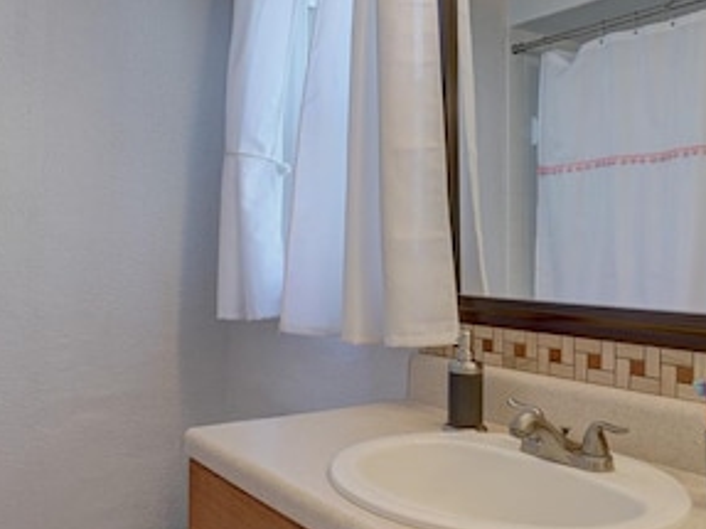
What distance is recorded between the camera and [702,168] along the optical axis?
119 cm

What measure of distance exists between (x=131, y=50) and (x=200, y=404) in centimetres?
112

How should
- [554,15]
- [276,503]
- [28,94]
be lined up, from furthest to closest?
1. [28,94]
2. [554,15]
3. [276,503]

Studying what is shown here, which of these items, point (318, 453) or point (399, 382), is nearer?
point (318, 453)

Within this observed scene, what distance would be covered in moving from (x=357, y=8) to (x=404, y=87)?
22 centimetres

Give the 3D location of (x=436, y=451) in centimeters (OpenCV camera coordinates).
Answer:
(13, 31, 123)

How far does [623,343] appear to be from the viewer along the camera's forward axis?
1.24 metres

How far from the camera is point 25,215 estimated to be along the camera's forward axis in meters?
1.87

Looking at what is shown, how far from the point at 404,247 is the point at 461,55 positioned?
17.8 inches

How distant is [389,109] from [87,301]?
43.4 inches

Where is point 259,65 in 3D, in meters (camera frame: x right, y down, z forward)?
(-0.26, -0.54, 1.88)

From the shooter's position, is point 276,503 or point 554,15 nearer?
point 276,503

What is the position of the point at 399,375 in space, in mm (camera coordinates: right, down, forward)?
(95, 248, 1632)

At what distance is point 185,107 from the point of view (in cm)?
216

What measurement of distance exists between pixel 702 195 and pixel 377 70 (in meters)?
0.64

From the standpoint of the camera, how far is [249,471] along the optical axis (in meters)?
1.08

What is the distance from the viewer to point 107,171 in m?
2.01

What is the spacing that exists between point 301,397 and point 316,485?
3.01 ft

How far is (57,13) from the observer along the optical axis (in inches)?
74.9

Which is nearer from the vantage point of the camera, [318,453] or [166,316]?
[318,453]

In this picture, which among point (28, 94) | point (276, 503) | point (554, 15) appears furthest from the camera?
point (28, 94)

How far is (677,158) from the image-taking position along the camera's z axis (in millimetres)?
1227

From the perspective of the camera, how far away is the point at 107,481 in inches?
80.4
